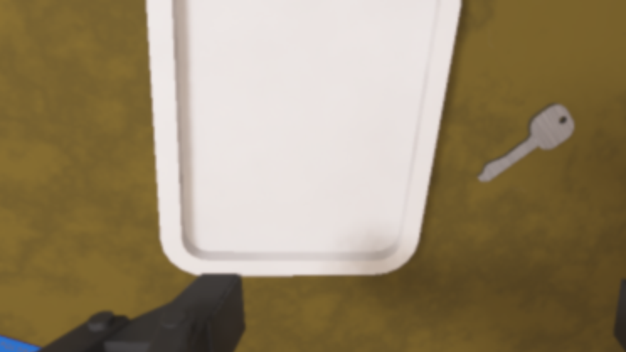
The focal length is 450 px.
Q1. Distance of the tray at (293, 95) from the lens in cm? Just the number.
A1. 19

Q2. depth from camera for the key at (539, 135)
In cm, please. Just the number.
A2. 20

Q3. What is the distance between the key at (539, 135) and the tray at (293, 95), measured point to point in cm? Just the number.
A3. 11

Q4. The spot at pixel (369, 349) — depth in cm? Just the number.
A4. 25

